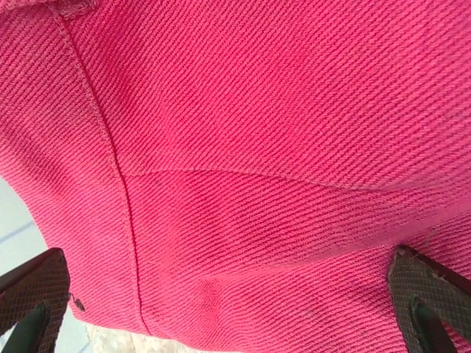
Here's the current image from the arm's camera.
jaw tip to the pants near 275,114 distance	2 in
